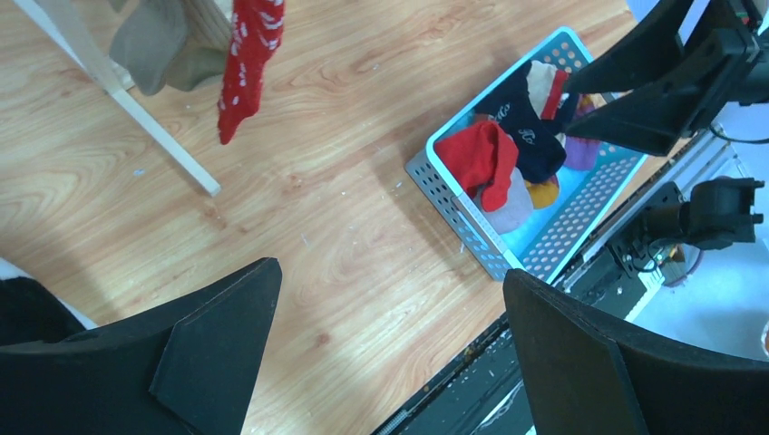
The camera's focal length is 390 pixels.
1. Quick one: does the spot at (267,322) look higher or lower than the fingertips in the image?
In the image, the spot at (267,322) appears lower than the fingertips.
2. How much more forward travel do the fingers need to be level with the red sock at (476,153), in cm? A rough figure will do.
That'd be 24 cm.
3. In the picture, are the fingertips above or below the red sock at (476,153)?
The fingertips appear below the red sock at (476,153) in the picture.
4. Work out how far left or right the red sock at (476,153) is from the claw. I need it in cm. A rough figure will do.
Looks like 9 cm right.
